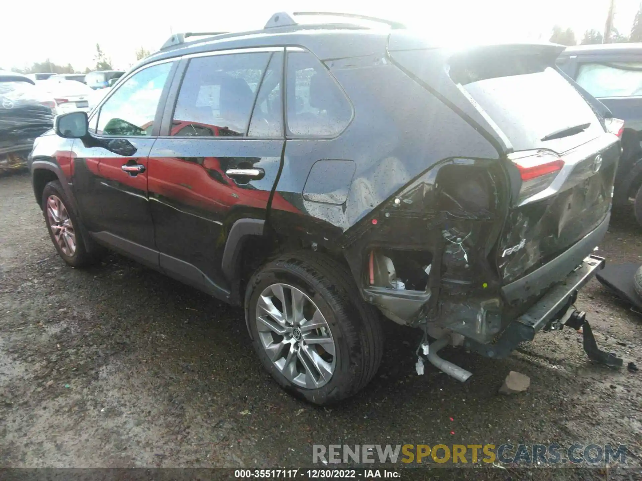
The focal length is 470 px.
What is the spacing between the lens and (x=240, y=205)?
2.51 m

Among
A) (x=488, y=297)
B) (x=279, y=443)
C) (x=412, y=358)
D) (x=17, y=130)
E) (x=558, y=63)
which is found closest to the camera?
(x=488, y=297)

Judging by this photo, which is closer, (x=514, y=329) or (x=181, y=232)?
(x=514, y=329)

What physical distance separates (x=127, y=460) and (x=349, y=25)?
94.9 inches

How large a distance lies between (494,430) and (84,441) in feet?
6.75

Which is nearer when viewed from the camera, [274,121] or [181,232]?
[274,121]

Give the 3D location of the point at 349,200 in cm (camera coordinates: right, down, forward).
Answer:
(13, -18, 209)

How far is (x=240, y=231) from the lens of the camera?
8.39 ft

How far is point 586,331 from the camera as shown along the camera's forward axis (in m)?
2.74

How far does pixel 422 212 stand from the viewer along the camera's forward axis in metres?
1.93

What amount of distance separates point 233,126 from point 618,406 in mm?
2571

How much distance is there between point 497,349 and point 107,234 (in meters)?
2.99

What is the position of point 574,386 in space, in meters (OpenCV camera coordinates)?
(1.42, 0.82, 2.63)

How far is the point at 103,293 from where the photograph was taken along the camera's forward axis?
3.93 m

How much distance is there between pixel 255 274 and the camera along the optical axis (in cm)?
262

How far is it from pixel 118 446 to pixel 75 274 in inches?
96.5

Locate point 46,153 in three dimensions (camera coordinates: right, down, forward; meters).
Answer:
(-2.40, -0.76, 4.10)

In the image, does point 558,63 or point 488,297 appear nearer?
point 488,297

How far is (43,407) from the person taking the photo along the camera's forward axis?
2.61 meters

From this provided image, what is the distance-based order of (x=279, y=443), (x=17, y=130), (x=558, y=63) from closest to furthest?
(x=279, y=443) → (x=558, y=63) → (x=17, y=130)

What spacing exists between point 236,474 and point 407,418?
905 mm

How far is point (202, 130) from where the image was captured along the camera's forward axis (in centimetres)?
280

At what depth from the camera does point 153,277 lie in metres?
4.21
